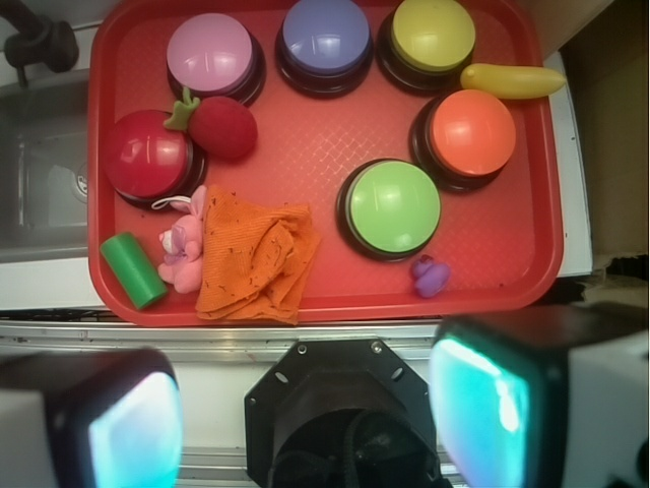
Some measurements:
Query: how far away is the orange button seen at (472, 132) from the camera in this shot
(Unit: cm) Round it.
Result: ~27 cm.
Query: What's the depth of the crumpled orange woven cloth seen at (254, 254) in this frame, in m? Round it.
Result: ~0.26 m.
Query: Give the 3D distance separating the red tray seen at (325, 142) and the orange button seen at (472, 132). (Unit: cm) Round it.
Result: ~12 cm.
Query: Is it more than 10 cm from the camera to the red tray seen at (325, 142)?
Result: Yep.
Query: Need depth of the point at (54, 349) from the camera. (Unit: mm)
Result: ~279 mm.
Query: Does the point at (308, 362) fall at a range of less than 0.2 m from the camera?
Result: Nope.
